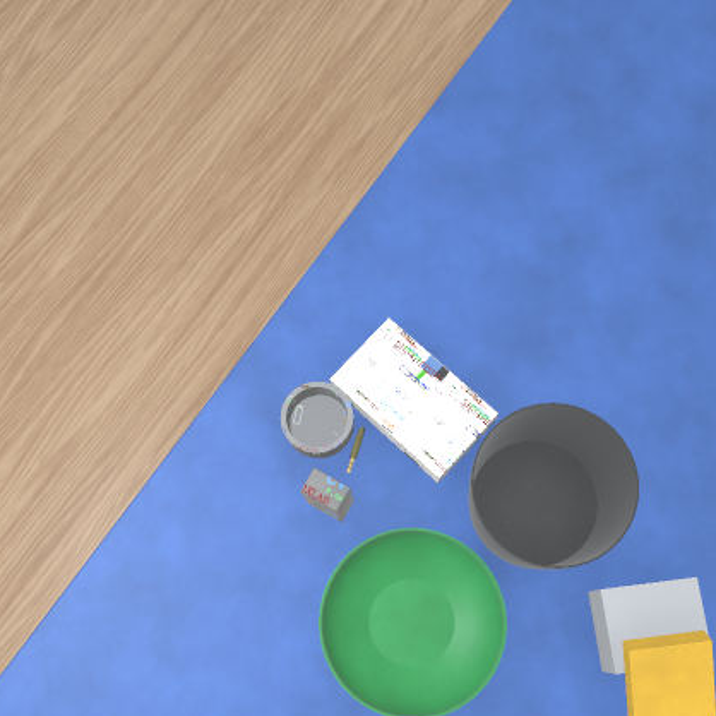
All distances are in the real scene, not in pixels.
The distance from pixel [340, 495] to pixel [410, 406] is 0.116 meters.
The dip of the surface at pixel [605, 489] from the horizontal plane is 85 deg.
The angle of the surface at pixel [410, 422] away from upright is 90 deg.
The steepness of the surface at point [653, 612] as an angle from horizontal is 0 deg.
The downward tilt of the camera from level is 74 deg.
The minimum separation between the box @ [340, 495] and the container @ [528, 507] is 0.096 meters.
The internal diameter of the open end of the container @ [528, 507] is 0.125 meters.
